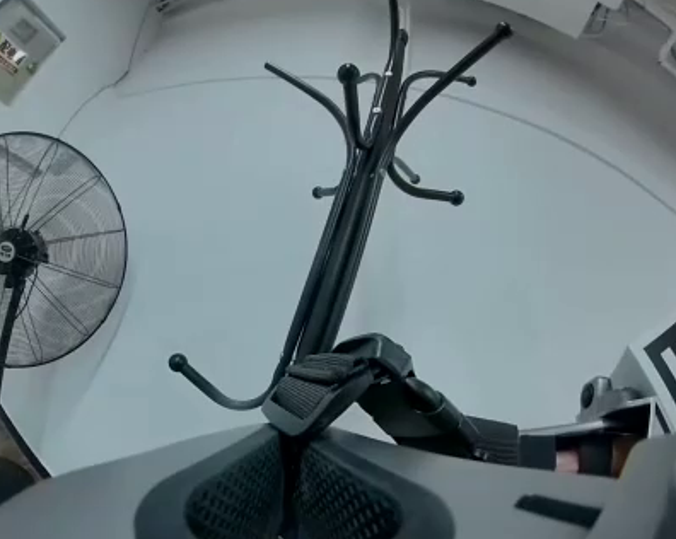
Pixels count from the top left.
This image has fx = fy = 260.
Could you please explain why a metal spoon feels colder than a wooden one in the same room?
Metal conducts heat away from your hand faster than wood does.
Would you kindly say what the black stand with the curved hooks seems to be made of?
It seems to be made of black-painted metal.
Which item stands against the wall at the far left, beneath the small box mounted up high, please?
A round black fan
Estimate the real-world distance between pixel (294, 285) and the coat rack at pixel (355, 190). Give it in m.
0.483
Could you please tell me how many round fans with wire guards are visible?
There is one round fan with a wire guard.
